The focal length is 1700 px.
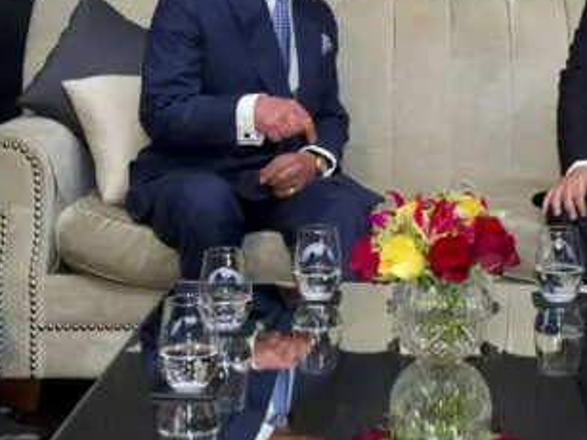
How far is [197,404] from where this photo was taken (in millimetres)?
2487

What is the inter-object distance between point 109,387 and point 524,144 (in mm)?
1902

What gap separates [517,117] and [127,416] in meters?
2.03

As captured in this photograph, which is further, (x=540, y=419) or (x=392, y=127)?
(x=392, y=127)

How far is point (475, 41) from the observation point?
4.27 m

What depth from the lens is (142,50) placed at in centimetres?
423

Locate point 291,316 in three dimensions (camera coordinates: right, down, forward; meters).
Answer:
(0.00, 0.17, 2.98)

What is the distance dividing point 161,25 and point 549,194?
0.97 meters

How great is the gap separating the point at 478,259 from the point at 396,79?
1.76 metres

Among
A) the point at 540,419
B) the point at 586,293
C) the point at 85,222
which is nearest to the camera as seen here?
the point at 540,419

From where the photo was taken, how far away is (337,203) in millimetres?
3752

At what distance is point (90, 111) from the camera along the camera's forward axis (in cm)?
399

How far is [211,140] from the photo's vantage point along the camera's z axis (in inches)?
150

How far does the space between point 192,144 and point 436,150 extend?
696 millimetres

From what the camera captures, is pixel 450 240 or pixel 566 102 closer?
pixel 450 240

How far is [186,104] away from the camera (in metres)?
3.83

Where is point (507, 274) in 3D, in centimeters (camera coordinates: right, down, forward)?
(47, 12, 370)

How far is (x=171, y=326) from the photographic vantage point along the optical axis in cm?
253

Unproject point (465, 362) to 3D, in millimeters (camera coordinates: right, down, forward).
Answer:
(275, 227, 2710)

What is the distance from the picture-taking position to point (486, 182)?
13.6 ft

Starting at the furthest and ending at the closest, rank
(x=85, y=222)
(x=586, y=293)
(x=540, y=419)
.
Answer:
(x=85, y=222), (x=586, y=293), (x=540, y=419)

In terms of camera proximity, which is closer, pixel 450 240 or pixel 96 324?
pixel 450 240

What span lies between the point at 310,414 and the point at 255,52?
1.61 meters
